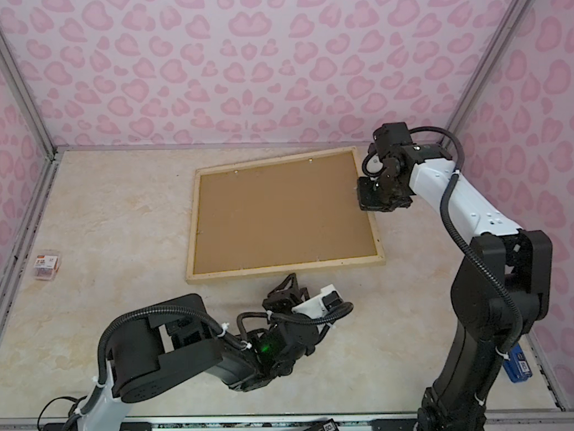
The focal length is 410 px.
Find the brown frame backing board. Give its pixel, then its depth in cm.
(306, 210), 106.7 cm
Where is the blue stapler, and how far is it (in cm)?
(517, 368), 80.4 cm
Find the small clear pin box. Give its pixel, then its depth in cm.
(46, 267), 96.7 cm
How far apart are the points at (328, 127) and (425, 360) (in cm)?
65.4
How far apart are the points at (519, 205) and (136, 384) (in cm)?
96.0
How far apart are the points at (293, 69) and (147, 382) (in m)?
0.842
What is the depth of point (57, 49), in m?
1.017
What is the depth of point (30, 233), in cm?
107.5
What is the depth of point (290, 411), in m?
0.787
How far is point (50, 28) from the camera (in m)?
0.976
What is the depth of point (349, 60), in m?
1.058
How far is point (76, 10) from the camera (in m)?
0.948
